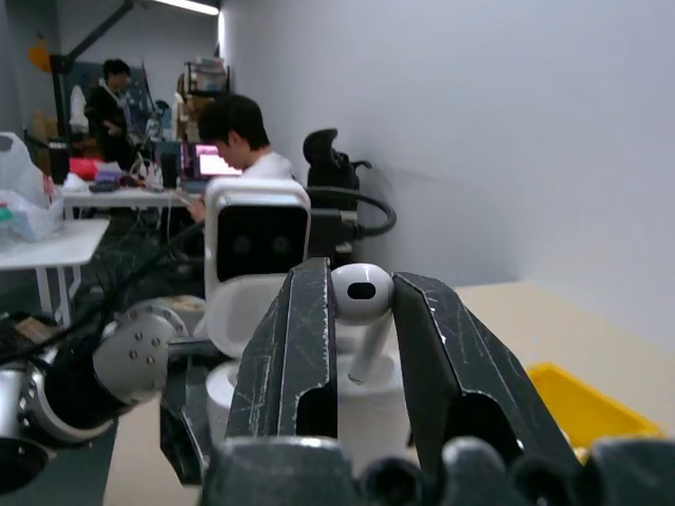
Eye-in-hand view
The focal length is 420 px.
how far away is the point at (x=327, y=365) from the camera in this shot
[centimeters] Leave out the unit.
6.2

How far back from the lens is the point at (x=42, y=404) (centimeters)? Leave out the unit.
25.6

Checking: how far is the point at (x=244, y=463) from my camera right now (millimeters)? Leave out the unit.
46

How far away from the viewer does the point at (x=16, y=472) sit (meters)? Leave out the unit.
0.258

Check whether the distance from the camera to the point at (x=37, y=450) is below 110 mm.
No

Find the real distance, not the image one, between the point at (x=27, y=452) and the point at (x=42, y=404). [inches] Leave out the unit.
1.3

